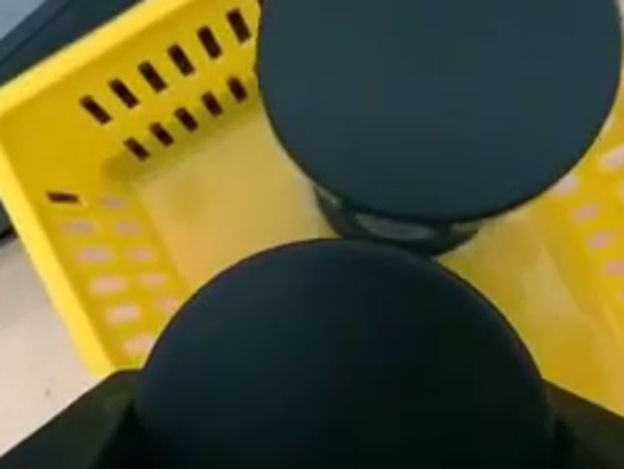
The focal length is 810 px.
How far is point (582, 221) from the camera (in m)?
0.175
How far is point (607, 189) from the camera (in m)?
0.158
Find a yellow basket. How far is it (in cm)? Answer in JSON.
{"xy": [151, 186], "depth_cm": 20.2}
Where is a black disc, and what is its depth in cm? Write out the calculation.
Location: (442, 21)
Edge pixels: (259, 51), (622, 51)
Span in pixels = 622 − 259 = 363 px
Physical span ≈ 4.3 cm
Depth = focal length × physical span ÷ span in pixels = 810 × 4.3 ÷ 363 = 9.6 cm
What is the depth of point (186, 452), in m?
0.089
